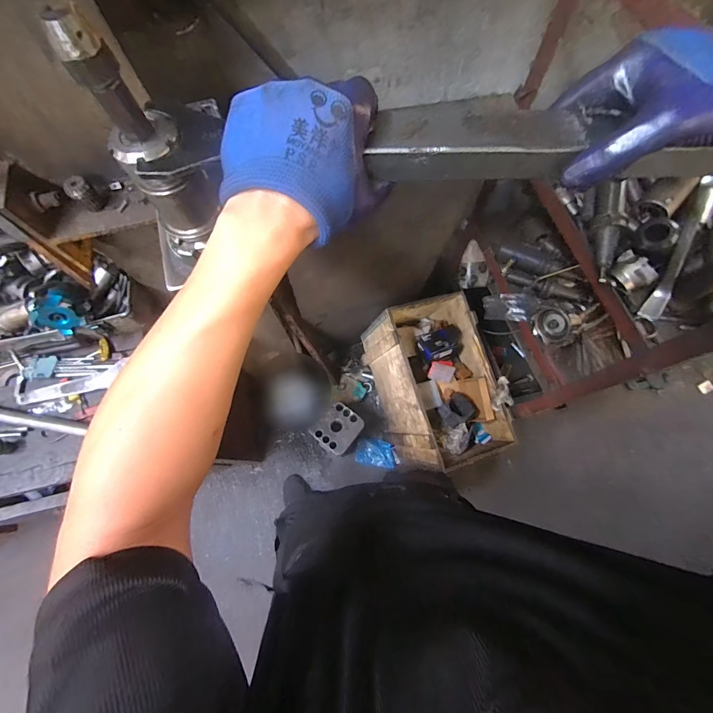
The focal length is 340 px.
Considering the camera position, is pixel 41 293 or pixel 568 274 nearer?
pixel 41 293

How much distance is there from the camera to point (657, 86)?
0.746 feet

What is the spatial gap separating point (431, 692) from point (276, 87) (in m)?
0.354

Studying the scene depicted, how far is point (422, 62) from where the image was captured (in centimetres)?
69.9

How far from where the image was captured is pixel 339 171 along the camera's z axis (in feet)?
0.756

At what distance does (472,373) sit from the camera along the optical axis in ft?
3.867

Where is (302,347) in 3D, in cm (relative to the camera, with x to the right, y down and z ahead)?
(-18.9, -3.1, 118.3)

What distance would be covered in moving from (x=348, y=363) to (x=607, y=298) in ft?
3.310

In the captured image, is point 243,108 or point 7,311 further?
point 7,311

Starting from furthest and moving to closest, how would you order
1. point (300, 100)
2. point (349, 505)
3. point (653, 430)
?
point (653, 430)
point (349, 505)
point (300, 100)

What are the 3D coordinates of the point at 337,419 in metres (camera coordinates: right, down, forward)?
(-0.070, 0.236, 1.273)

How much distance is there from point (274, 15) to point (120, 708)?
0.867 metres

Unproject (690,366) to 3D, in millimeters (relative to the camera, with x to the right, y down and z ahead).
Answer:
(1322, 41, 1349)

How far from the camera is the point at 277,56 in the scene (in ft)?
2.004

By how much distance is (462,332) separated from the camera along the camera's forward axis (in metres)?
1.173

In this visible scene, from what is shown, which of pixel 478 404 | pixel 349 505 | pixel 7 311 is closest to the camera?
pixel 349 505

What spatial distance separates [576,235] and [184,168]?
27.16 inches

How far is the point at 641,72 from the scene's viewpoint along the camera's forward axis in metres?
0.230

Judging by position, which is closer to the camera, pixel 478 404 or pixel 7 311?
pixel 7 311

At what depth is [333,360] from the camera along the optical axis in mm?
1461

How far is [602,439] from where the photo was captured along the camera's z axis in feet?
4.346

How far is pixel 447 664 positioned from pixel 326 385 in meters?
1.156
